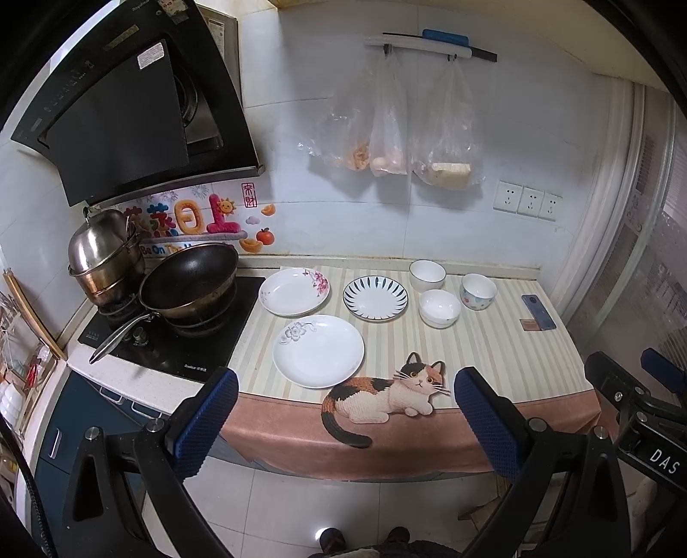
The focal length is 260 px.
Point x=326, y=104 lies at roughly 0.530 metres from the camera.
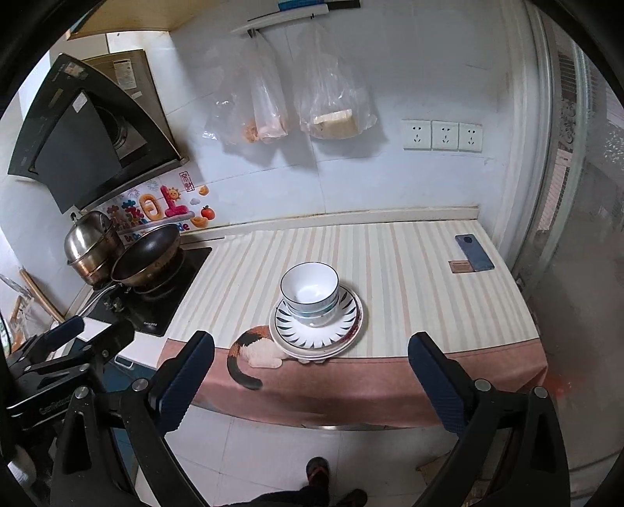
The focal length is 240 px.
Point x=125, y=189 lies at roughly 0.683 metres from the camera.
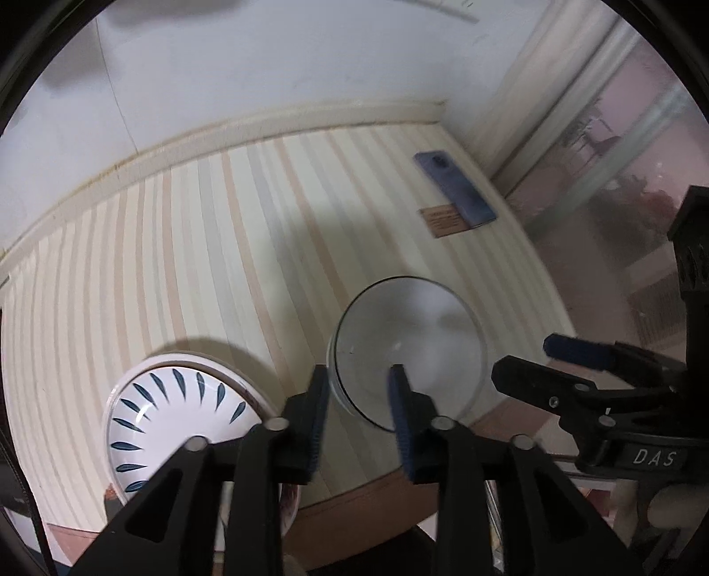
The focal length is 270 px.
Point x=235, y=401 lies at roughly 0.207 metres from the camera.
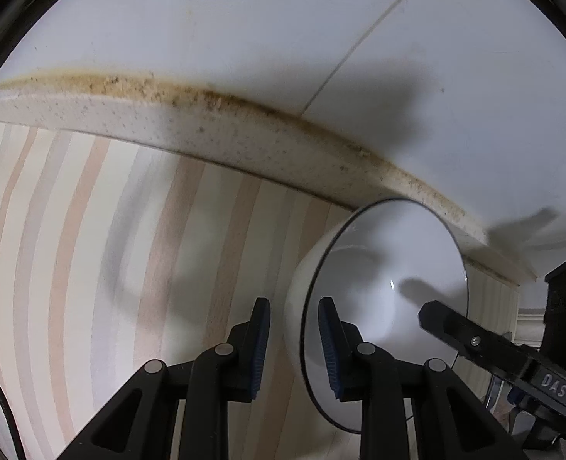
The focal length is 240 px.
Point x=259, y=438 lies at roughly 0.111 metres from the camera.
